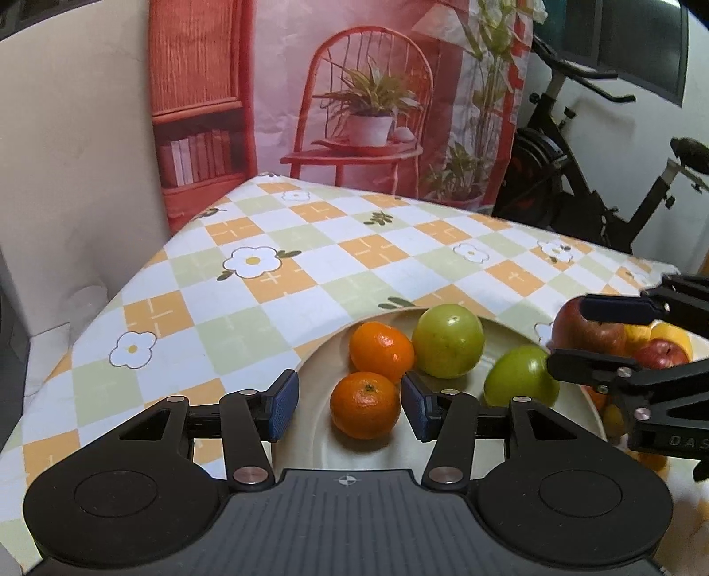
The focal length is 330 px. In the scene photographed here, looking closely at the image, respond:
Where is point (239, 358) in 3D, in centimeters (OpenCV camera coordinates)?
(-7.4, 4.0, 21.6)

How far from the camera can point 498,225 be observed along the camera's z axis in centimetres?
43.8

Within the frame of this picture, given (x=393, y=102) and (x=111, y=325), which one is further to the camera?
(x=393, y=102)

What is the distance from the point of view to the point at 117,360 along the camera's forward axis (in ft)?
0.650

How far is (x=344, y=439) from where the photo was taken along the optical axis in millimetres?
170

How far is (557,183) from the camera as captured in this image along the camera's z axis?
1.088 m

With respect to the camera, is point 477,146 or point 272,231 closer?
point 272,231

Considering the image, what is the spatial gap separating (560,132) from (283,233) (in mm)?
1274

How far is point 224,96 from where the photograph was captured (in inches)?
21.47

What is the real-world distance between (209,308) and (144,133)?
781 millimetres

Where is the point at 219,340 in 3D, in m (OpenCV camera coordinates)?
(-0.093, 0.030, 0.227)

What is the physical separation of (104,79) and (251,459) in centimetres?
99.1

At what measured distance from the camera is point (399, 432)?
0.177 meters

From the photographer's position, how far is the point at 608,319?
6.20 inches

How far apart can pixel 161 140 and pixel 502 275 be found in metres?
0.642

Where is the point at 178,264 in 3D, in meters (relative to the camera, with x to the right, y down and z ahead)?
(-0.166, -0.034, 0.295)

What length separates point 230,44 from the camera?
0.479 metres

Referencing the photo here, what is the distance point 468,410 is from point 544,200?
1.406 metres

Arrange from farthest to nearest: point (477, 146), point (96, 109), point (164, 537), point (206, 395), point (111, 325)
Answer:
point (477, 146), point (96, 109), point (111, 325), point (206, 395), point (164, 537)

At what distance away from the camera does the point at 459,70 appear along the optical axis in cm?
80.1

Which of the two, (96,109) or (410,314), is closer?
(410,314)

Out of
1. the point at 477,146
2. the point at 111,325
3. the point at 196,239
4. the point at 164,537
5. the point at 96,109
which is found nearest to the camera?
the point at 164,537

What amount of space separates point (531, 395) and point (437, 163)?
98.5 centimetres
